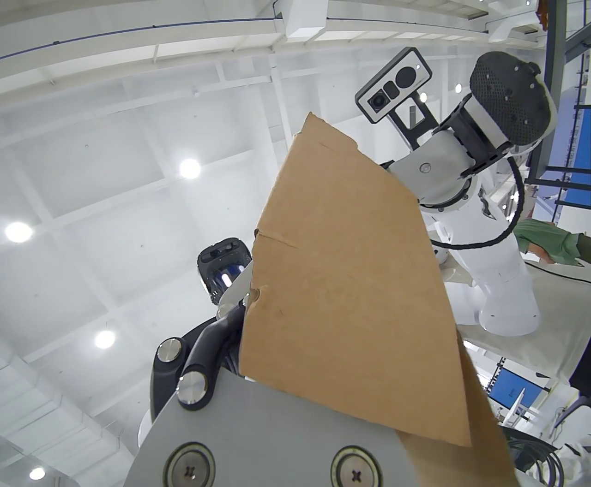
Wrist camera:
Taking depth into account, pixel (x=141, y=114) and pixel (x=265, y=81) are 6 feet apart.
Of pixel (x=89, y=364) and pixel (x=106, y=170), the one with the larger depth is pixel (x=89, y=364).
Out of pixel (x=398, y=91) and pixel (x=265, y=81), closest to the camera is pixel (x=398, y=91).
